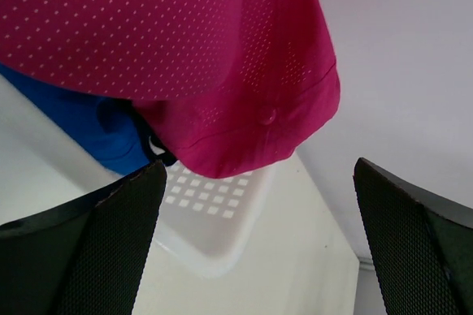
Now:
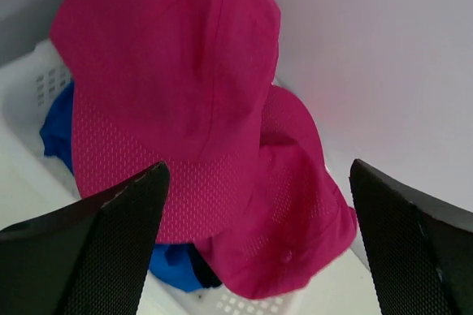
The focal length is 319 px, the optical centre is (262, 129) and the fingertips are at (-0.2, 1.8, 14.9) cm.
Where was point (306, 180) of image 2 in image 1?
[299, 11]
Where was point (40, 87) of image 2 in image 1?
out of view
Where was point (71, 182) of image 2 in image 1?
out of view
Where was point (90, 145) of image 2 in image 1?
out of view
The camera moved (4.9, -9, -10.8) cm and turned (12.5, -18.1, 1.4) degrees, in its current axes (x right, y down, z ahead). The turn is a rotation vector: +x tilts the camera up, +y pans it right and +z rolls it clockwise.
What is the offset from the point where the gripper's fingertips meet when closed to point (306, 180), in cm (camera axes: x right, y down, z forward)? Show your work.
In image 1: (299, 11)
Lens distortion: small
Without the rotation = (299, 11) rotated by (-12.5, 18.1, -1.4) degrees = (401, 77)
Parallax in y = 77 − 180 = -103 px
Pixels from centre = 77 − 129 = -52 px
Depth = (focal length × move down − pixels from centre × move ahead) / parallax = (319 × (-9) − (-52) × (-10.8)) / (-103) = (-2871 − 561.6) / (-103) = -3432.6 / (-103) = 33.3 cm
Right of the camera = (x − centre x) × depth / focal length = (306 − 262) × 33.3 / 319 = 4.6 cm
Down from the camera = (y − centre y) × depth / focal length = (180 − 129) × 33.3 / 319 = 5.3 cm
Offset = (right, down, depth) − fingertips = (4.6, 5.3, 33.3) − (-0.2, 1.8, 14.9) = (4.8, 3.5, 18.4) cm
Would the fingertips close on that exact spot? no
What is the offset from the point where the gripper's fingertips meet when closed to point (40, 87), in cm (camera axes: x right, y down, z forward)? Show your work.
In image 1: out of view, so can't triangulate
Estimated depth ≈ 24.4 cm
Right of the camera ≈ -17.2 cm
Down from the camera ≈ -3.3 cm
Offset = (right, down, depth) − fingertips = (-17.2, -3.3, 24.4) − (-0.2, 1.8, 14.9) = (-17.0, -5.1, 9.5) cm
Would the fingertips close on that exact spot? no
